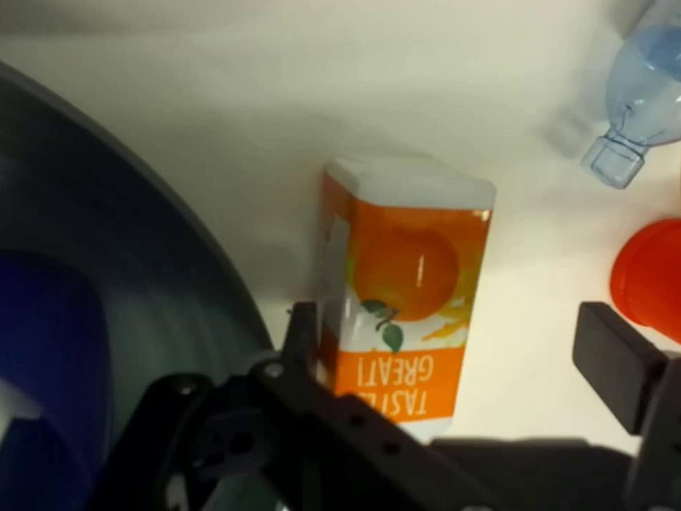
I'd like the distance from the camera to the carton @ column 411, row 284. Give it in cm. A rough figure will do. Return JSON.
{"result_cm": 14}
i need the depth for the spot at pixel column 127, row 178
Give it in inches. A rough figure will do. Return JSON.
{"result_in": 5}
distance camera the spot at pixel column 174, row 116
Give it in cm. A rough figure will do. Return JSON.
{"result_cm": 16}
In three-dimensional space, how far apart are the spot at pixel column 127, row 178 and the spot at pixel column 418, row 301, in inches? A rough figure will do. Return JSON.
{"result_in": 3}
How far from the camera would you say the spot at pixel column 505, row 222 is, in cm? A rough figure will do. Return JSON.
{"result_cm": 19}
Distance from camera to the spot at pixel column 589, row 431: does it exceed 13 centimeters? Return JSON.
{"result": true}
